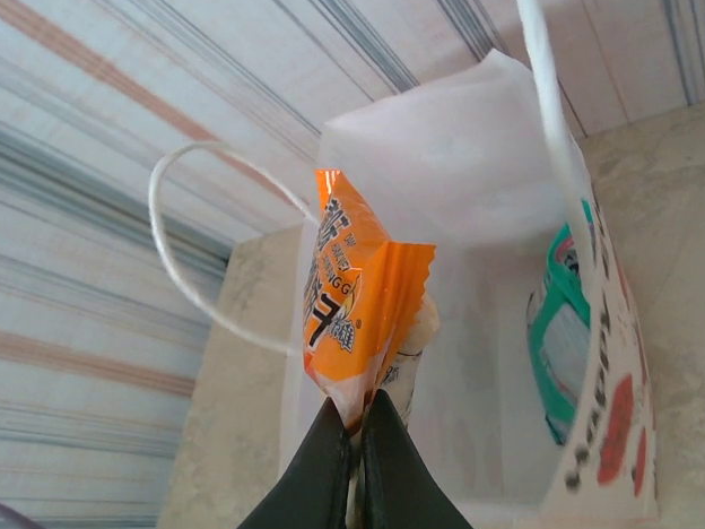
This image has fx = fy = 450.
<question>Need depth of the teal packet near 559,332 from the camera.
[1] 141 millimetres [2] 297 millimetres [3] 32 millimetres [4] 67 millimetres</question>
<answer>[2]</answer>
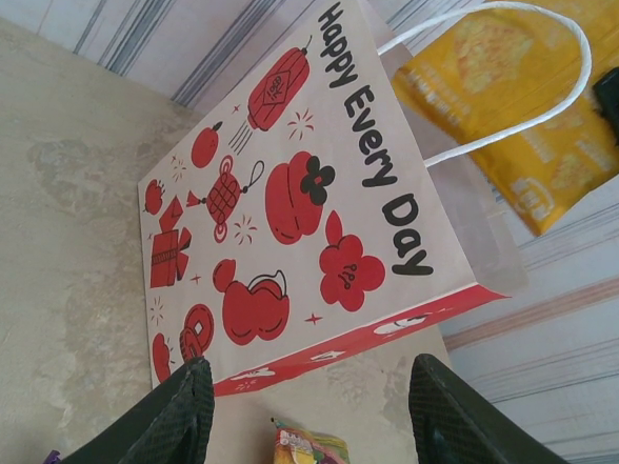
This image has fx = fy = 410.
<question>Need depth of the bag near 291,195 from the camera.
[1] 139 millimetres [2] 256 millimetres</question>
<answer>[2]</answer>
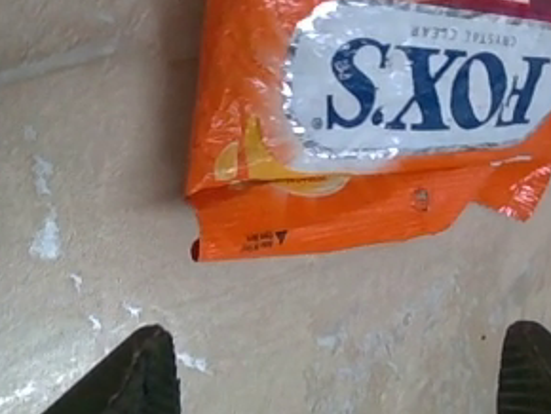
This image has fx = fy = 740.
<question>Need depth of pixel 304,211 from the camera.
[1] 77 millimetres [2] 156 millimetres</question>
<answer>[2]</answer>
